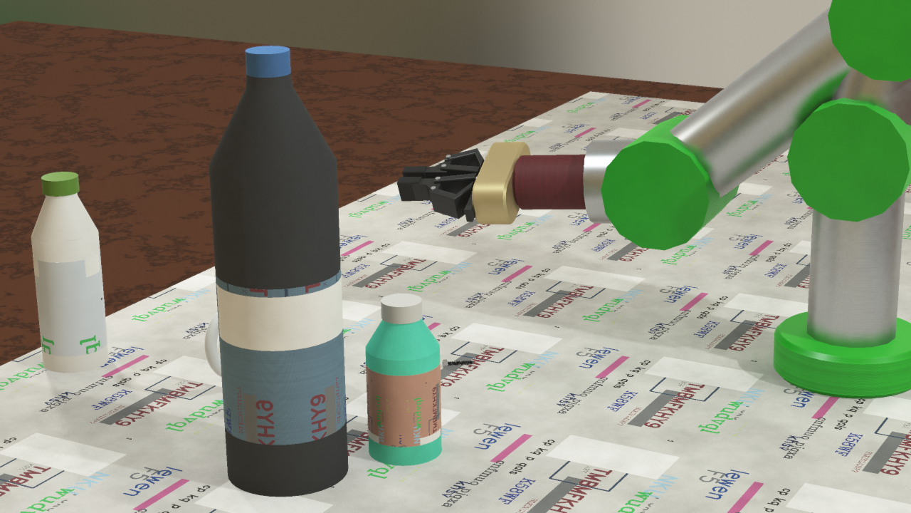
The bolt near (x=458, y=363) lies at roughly 1.45 m from the camera.
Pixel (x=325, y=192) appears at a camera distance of 1.17 m.
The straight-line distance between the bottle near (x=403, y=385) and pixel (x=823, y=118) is 0.38 m.
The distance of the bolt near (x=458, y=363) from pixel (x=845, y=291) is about 0.32 m.
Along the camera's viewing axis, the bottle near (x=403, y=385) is 1.24 m out.
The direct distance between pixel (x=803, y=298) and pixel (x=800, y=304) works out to 0.02 m.
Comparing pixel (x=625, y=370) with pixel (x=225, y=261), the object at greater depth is pixel (x=625, y=370).
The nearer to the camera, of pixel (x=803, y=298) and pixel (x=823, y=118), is pixel (x=823, y=118).
